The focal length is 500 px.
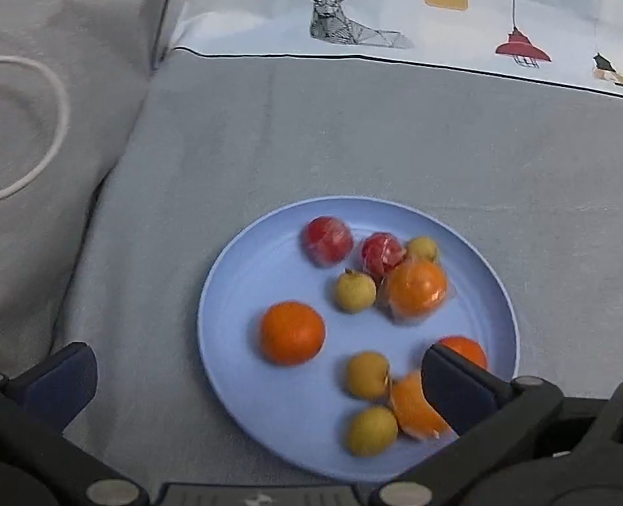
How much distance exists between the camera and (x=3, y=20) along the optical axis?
0.244 metres

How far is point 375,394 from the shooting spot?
0.271m

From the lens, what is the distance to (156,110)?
42.5 cm

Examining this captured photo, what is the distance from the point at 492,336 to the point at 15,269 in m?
0.278

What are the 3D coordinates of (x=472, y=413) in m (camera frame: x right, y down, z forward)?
(0.038, 0.038, 0.109)

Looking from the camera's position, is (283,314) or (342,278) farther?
(342,278)

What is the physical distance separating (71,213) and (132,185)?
3.68 inches

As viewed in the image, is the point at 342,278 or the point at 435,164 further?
the point at 435,164

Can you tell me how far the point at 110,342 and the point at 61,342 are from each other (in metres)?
0.033

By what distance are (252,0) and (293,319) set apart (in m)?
0.446

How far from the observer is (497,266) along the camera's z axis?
36.1 centimetres

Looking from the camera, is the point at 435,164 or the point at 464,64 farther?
the point at 464,64

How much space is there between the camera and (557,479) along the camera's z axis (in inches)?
2.45

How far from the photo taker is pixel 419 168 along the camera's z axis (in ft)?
1.383

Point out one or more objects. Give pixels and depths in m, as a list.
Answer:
- bed (577,209): 0.407 m
- orange (293,333): 0.277 m

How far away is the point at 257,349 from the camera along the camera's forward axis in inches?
11.45

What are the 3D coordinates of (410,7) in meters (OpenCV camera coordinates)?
(0.131, -0.306, 0.568)

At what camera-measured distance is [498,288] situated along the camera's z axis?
12.44 inches
